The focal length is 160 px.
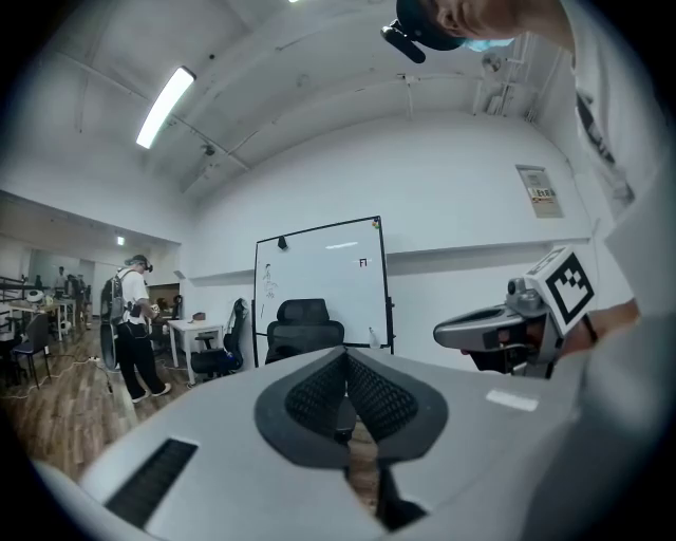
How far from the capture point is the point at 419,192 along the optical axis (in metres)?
1.158

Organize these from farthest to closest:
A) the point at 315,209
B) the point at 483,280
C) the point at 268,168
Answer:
the point at 268,168
the point at 315,209
the point at 483,280

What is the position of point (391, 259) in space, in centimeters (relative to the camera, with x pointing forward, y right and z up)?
(128.2, 42.2, 7.5)

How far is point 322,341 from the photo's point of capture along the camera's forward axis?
985 millimetres

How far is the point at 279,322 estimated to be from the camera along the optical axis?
3.414ft

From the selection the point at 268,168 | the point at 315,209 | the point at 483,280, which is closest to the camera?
the point at 483,280

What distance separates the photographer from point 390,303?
100.2 centimetres

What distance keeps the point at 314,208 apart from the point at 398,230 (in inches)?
32.37

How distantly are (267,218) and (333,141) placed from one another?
118.7 centimetres

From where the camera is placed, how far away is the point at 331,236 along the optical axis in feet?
4.008

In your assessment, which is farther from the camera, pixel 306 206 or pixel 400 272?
pixel 306 206

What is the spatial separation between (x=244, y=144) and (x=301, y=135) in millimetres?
782

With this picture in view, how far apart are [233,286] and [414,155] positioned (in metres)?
2.623

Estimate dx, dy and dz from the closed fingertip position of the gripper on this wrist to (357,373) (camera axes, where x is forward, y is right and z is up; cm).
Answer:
(-1.8, 0.3, -1.4)

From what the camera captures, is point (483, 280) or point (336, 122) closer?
point (483, 280)

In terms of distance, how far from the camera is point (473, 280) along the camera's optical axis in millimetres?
1054

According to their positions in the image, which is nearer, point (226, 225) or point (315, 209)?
point (315, 209)

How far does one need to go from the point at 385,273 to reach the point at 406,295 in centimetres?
34.1

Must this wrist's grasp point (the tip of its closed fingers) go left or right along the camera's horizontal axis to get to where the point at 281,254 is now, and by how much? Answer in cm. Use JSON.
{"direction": "left", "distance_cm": 53.4}

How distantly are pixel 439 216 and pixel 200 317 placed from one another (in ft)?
11.614

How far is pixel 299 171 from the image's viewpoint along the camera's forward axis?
5.415ft

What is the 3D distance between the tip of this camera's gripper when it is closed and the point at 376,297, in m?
0.967

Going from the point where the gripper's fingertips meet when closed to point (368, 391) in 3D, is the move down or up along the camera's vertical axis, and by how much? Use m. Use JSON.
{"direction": "down", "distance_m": 0.020}

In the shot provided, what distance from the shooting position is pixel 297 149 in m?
1.752

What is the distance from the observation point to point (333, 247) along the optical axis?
120.0 centimetres

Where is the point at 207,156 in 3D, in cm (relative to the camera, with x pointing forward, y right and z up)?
(160.9, -190.7, 160.7)

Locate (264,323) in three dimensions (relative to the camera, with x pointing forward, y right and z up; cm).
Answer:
(133.0, -69.0, -50.6)
